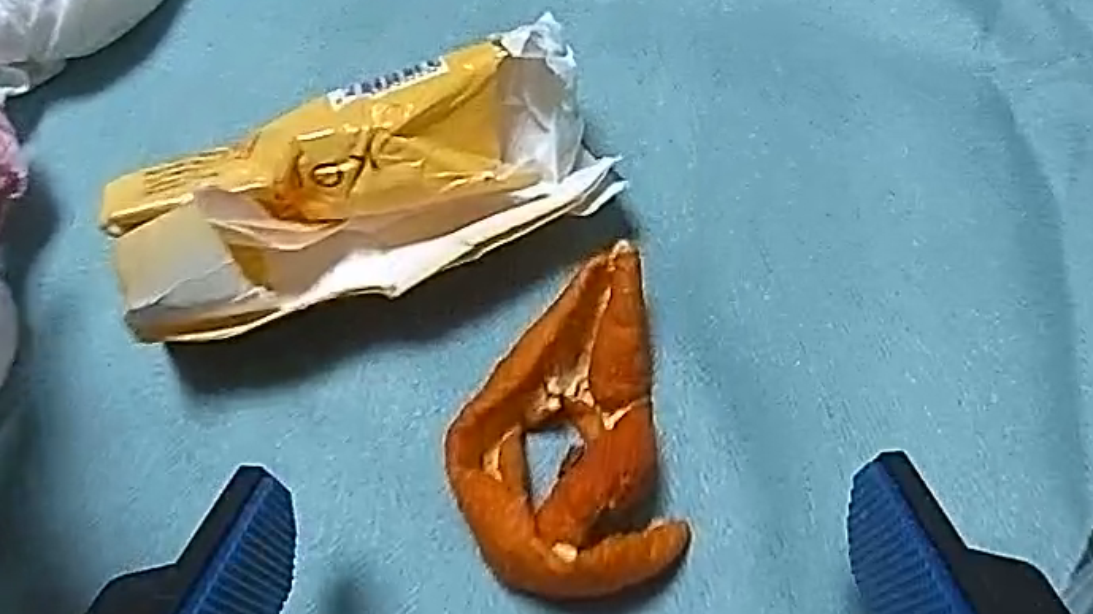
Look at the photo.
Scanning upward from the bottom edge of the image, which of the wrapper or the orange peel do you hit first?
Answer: the orange peel
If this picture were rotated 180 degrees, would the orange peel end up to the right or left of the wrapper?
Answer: left
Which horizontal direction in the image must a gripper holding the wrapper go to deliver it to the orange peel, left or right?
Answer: right
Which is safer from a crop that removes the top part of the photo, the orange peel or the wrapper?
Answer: the orange peel
